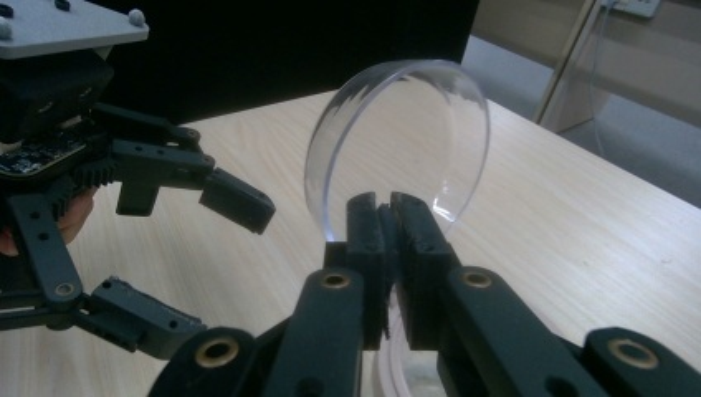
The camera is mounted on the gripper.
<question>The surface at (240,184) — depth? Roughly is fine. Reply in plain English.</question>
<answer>In camera coordinates, the surface at (240,184) has a depth of 20 centimeters.</answer>
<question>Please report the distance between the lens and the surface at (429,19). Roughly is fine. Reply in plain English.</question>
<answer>Along the camera's viewing axis, the surface at (429,19) is 103 centimeters out.</answer>
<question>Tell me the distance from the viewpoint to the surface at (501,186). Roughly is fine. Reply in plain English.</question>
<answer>The surface at (501,186) lies at roughly 37 centimeters from the camera.</answer>
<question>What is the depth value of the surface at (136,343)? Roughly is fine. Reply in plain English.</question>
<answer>In this image, the depth of the surface at (136,343) is roughly 13 centimeters.</answer>
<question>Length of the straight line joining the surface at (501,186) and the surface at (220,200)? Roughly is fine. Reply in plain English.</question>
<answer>The 3D distance between the surface at (501,186) and the surface at (220,200) comes to 28 centimeters.</answer>
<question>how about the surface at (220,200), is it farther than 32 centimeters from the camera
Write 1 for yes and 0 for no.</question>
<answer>0</answer>
